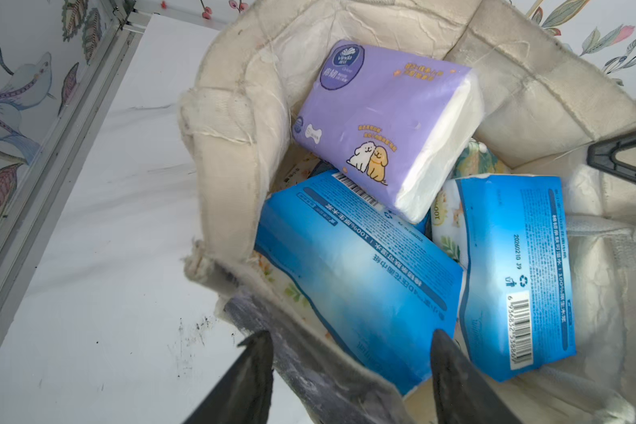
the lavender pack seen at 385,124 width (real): 0.12 m
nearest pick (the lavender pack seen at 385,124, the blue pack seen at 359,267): the blue pack
